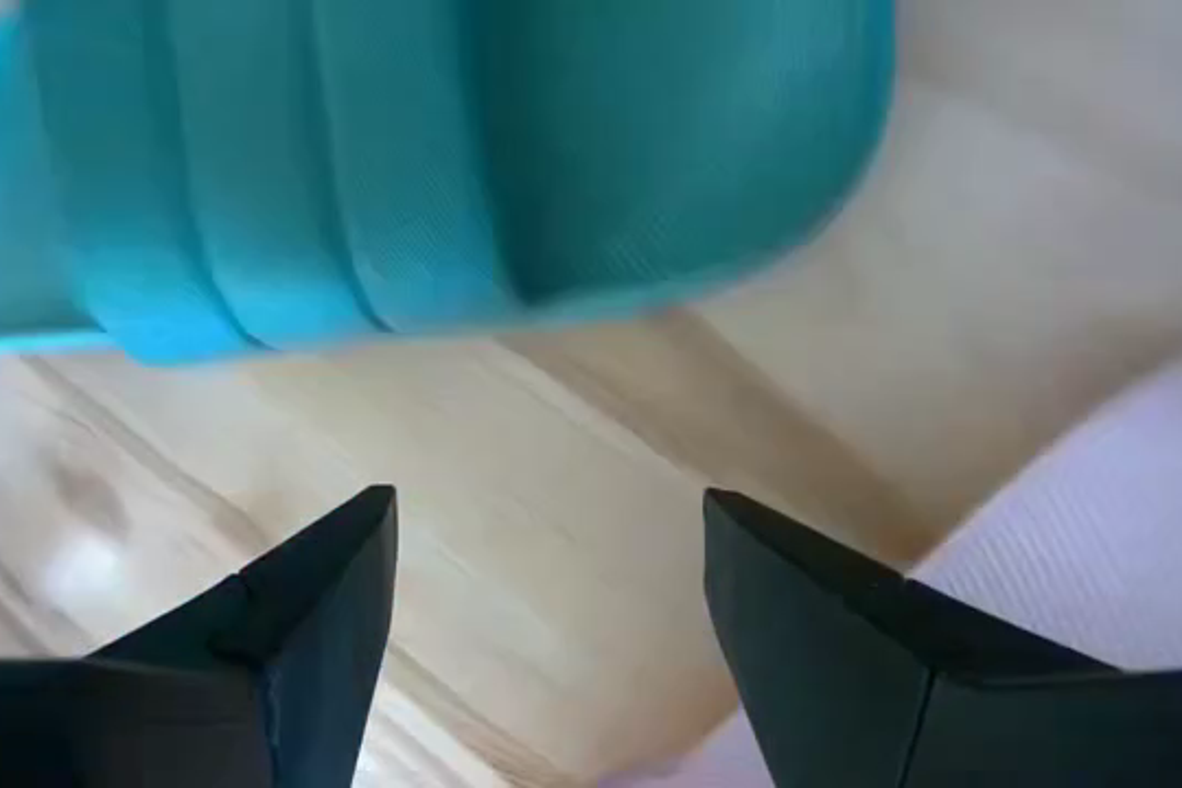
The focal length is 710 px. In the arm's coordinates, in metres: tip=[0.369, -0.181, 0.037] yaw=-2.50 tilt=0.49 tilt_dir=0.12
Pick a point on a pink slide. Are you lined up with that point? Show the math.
Pink slide: at (1084, 546)
Where the gripper would land: (644, 461)
Error right in the picture ≈ 0.078 m
Error up in the picture ≈ -0.008 m
Picture right, in the arm's axes = (cos(yaw), sin(yaw)) = (cos(-2.50), sin(-2.50)) = (-0.801, -0.598)
Picture up, in the arm's axes = (-sin(yaw), cos(yaw)) = (0.598, -0.801)
Move = error right × picture right + error up × picture up = 0.078 × (-0.801, -0.598) + (-0.008) × (0.598, -0.801) = (-0.067, -0.040) m
Target = tip + move = (0.369, -0.181) + (-0.067, -0.040) = (0.302, -0.221) m
Length of the move = √((-0.067)² + (-0.040)²) = 0.078 m
Lined up (within 0.02 m)? 0.078 ≥ 0.02, so no
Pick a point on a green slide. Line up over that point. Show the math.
Green slide: at (360, 152)
Where the gripper would land: (644, 461)
Error right in the picture ≈ -0.034 m
Error up in the picture ≈ 0.059 m
Picture right, in the arm's axes = (cos(yaw), sin(yaw)) = (cos(-2.50), sin(-2.50)) = (-0.801, -0.598)
Picture up, in the arm's axes = (-sin(yaw), cos(yaw)) = (0.598, -0.801)
Move = error right × picture right + error up × picture up = -0.034 × (-0.801, -0.598) + 0.059 × (0.598, -0.801) = (0.063, -0.027) m
Target = tip + move = (0.369, -0.181) + (0.063, -0.027) = (0.432, -0.208) m
Length of the move = √(0.063² + (-0.027)²) = 0.069 m
Lined up to begin with (within 0.02 m)? 0.069 ≥ 0.02, so no
